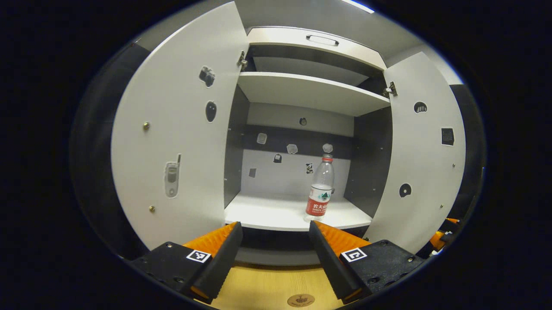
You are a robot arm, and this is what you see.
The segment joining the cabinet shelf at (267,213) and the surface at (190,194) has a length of 0.285 metres.
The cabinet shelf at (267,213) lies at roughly 0.408 metres from the camera.
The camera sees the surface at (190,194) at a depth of 0.184 metres.
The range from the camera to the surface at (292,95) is 0.464 metres.
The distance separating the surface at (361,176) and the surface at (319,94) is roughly 0.404 metres.
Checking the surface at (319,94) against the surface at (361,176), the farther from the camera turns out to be the surface at (361,176).
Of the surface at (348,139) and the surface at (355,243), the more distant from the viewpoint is the surface at (348,139).
